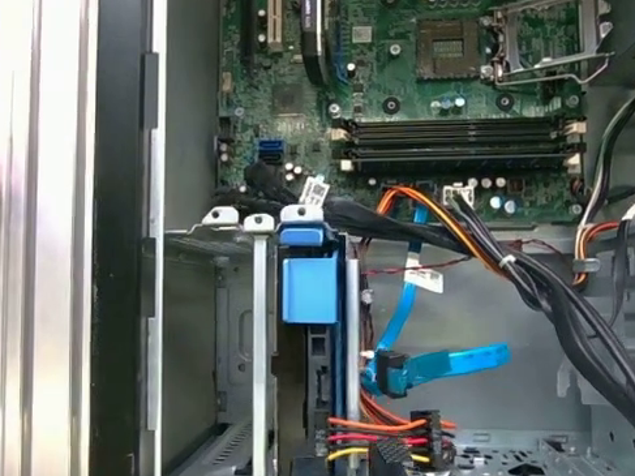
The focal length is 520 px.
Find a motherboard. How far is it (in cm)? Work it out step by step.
Position in the image: (361, 85)
Edges: (221, 86), (580, 86)
Apparent size = 580 − 221 = 359 px
Real size ≈ 24.0 cm
Distance from the camera = focal length × real size / apparent size = 520 × 24.0 / 359 = 34.8 cm
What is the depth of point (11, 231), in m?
0.40
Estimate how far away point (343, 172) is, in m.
0.35
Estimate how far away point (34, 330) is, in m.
0.39
